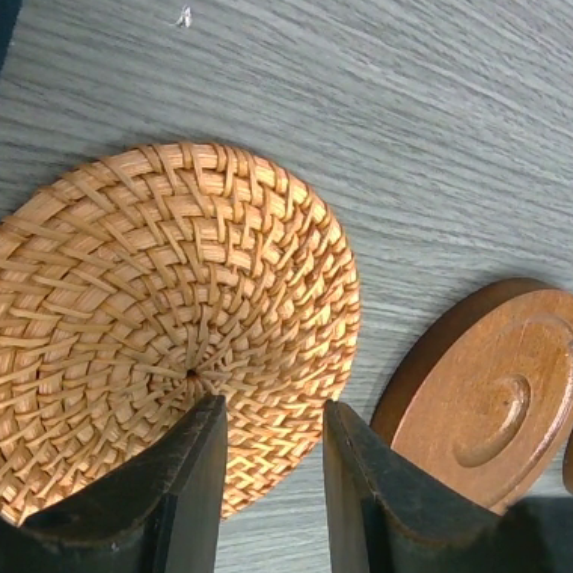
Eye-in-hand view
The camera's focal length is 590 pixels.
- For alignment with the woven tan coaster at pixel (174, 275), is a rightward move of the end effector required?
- nope
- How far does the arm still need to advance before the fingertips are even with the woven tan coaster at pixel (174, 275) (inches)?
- 0.4 inches
